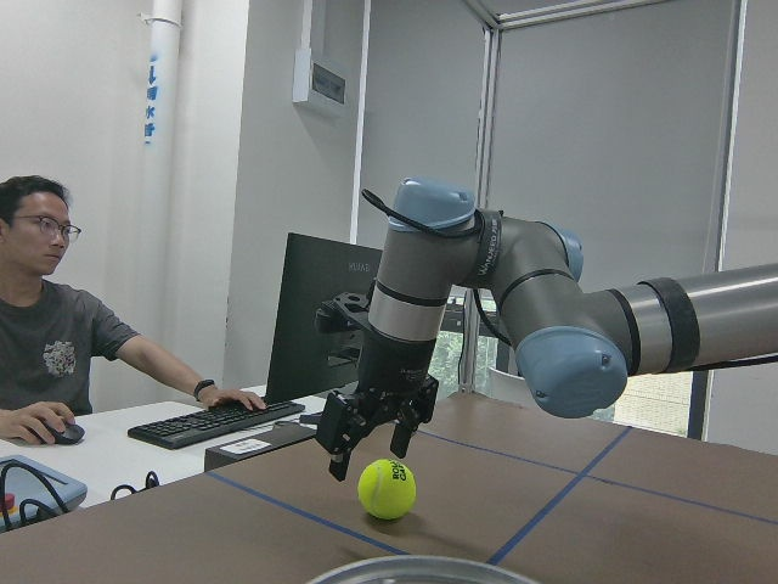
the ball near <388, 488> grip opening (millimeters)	69
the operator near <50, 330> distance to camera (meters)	1.45
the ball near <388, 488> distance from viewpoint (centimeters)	65
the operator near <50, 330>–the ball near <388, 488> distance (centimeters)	119
